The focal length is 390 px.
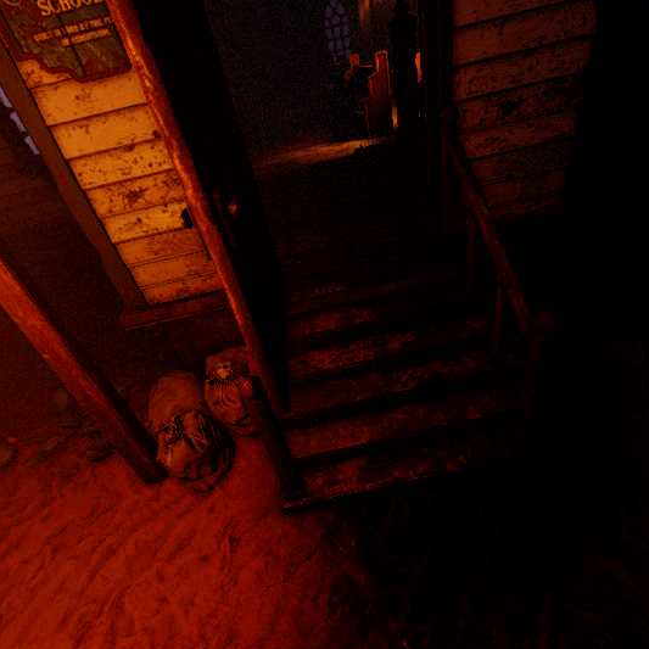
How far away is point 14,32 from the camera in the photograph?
8.00 feet

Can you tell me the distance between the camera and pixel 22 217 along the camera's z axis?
6.83m

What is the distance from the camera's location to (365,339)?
308 cm

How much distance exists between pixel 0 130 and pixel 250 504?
690 centimetres

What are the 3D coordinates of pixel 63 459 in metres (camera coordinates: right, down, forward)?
(-2.39, 1.25, 3.56)

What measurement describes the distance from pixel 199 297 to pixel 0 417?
2697mm

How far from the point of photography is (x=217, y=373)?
3.08 metres

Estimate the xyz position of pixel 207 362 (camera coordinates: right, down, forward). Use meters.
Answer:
(-1.11, 0.37, 3.71)

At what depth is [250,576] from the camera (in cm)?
237

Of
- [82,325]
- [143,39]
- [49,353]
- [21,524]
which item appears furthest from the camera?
[82,325]

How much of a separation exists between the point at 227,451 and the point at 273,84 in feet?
49.8

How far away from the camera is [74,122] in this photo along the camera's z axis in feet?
9.01

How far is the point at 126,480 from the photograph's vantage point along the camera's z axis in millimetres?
3196

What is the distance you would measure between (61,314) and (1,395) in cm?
185

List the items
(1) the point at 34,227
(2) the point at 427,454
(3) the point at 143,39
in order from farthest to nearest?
1. (1) the point at 34,227
2. (2) the point at 427,454
3. (3) the point at 143,39

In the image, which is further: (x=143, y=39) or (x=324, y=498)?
(x=324, y=498)

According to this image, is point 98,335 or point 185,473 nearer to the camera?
point 185,473

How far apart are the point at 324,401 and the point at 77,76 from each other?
2.67 metres

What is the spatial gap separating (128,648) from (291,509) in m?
1.17

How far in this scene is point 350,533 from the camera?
248 cm

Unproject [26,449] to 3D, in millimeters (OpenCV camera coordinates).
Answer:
(-2897, 1228, 3776)

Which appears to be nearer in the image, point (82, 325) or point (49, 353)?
point (49, 353)

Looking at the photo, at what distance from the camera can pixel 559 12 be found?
267 centimetres
